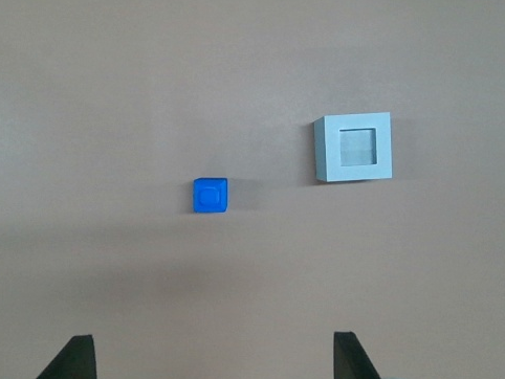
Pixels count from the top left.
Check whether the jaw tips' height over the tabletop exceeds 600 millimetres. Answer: nope
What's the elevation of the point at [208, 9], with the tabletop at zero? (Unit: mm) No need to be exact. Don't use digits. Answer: zero millimetres
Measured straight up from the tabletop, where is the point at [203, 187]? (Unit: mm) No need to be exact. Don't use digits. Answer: seventy-one millimetres
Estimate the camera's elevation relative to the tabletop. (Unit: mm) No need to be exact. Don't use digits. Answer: six hundred twenty-five millimetres
